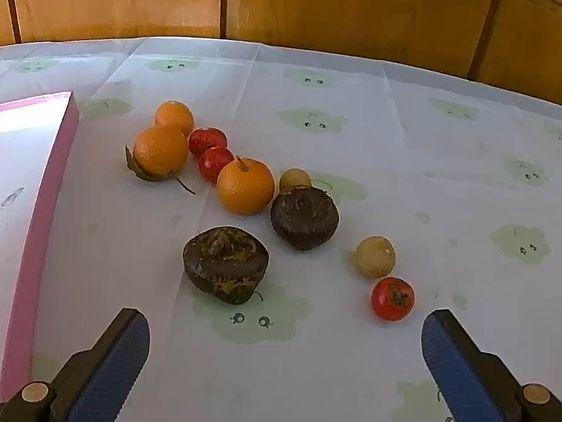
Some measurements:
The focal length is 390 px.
Working left-to-right across the frame, which of the small red tomato-like fruit at pixel 392,299 and the small yellow fruit at pixel 294,177 gets handled last, the small yellow fruit at pixel 294,177 or the small red tomato-like fruit at pixel 392,299?
The small red tomato-like fruit
To switch this shot from landscape to portrait, suppose you rotate it a quarter turn to the right, clockwise. Would the small yellow fruit at pixel 294,177 then sit above or below the small red tomato-like fruit at pixel 392,299?
Above
If things can only be pushed leftward in the camera's view, which of the pale round fruit at pixel 374,256 or the red tomato at pixel 206,137 should be pushed to widen the gap between them?
The red tomato
If the red tomato at pixel 206,137 is pushed straight away from the pale round fruit at pixel 374,256, which way does the red tomato at pixel 206,137 slide in the image, right or left?
Left
